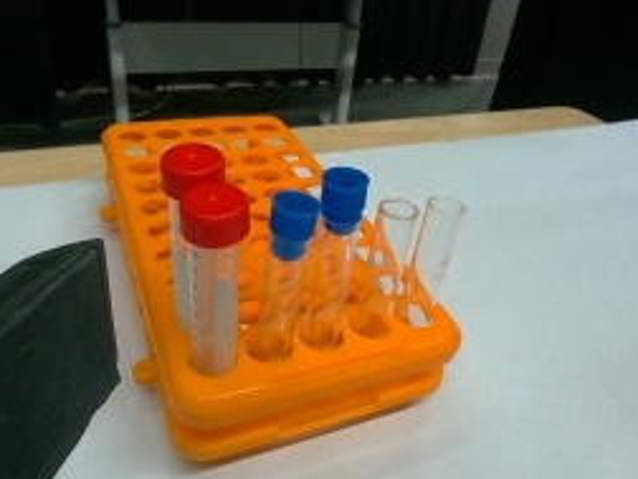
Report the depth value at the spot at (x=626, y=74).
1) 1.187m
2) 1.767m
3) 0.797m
1)
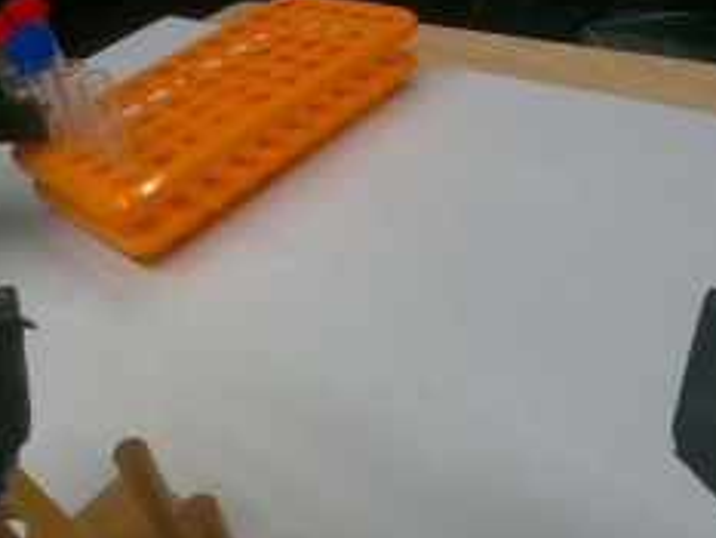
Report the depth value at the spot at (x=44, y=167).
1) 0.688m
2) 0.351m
2)
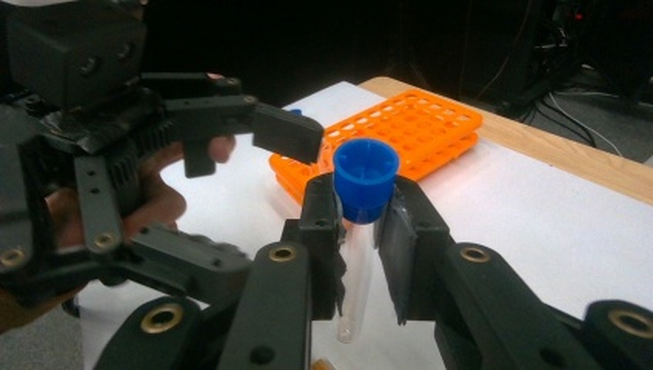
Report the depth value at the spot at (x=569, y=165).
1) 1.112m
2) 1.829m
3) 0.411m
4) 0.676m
3)
